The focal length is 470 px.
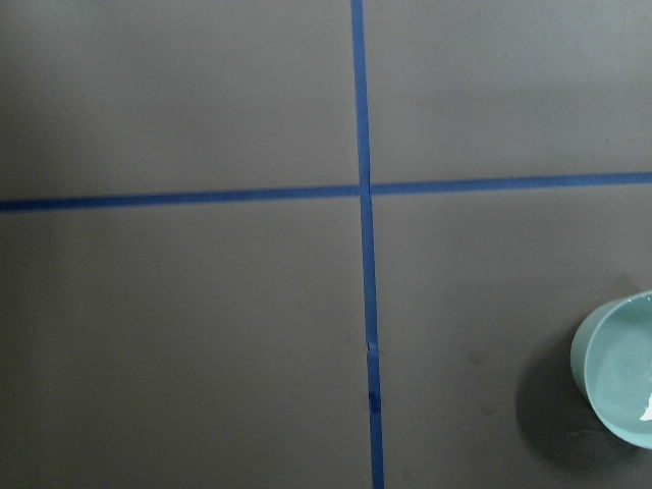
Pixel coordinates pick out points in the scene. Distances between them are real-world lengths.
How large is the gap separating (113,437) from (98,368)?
0.059 metres

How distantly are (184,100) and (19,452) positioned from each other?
0.328 metres

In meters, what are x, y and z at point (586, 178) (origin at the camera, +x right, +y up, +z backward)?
(0.216, 0.057, -0.393)

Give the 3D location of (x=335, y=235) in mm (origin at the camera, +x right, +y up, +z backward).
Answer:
(8, 10, -395)

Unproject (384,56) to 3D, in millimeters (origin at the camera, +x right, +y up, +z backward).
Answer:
(48, 159, -396)

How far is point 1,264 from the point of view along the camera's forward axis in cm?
39.9

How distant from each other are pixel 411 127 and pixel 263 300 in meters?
0.189

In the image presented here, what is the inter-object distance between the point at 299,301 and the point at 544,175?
0.752 feet

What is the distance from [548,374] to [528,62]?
26.0 centimetres

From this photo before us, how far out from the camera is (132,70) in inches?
15.69

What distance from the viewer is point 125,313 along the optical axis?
39.7 cm

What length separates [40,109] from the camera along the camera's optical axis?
40.0cm

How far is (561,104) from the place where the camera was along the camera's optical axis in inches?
15.49

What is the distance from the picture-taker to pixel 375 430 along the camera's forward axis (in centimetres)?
39.4

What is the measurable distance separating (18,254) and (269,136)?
23.4 centimetres

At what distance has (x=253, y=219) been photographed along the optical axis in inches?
15.61

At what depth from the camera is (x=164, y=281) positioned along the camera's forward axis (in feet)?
1.302

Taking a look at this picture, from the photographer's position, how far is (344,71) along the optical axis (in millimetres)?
396
